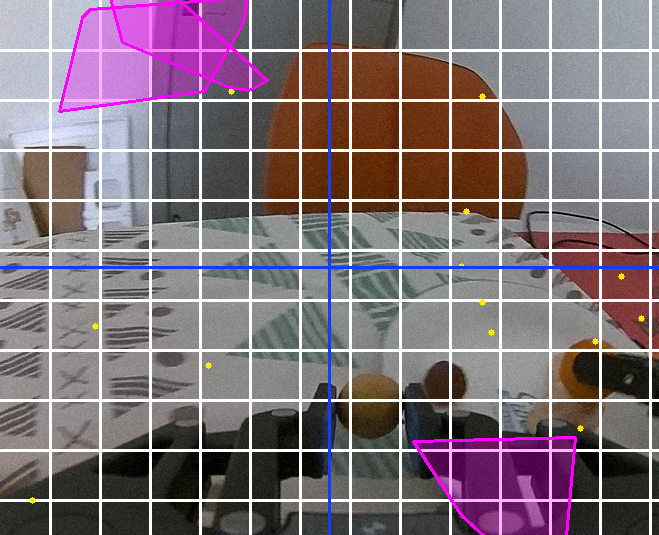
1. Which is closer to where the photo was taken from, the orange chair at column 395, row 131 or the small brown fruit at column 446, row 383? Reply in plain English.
Checking the orange chair at column 395, row 131 against the small brown fruit at column 446, row 383, the one with less depth is the small brown fruit.
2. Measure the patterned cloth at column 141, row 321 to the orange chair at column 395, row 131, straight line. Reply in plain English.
Measured point to point, the patterned cloth at column 141, row 321 and the orange chair at column 395, row 131 are 22.2 in apart.
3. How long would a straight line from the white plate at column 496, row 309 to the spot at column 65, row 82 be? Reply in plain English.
Measured point to point, the white plate at column 496, row 309 and the spot at column 65, row 82 are 60.0 in apart.
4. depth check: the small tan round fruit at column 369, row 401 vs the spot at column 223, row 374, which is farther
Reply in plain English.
Checking the small tan round fruit at column 369, row 401 against the spot at column 223, row 374, the farther from the camera turns out to be the spot at column 223, row 374.
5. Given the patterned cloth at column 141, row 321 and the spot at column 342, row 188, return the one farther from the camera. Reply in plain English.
Comparing the spot at column 342, row 188 and the patterned cloth at column 141, row 321, the more distant object is the spot at column 342, row 188.
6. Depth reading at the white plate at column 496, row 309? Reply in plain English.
The camera sees the white plate at column 496, row 309 at a depth of 11.8 in.
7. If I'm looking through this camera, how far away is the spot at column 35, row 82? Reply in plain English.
The spot at column 35, row 82 appears at a camera distance of 45.6 in.
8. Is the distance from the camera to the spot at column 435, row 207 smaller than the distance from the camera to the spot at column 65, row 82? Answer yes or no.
Yes
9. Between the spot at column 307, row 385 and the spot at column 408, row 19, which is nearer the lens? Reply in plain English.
Of the spot at column 408, row 19 and the spot at column 307, row 385, the one in front from the camera's view is the spot at column 307, row 385.
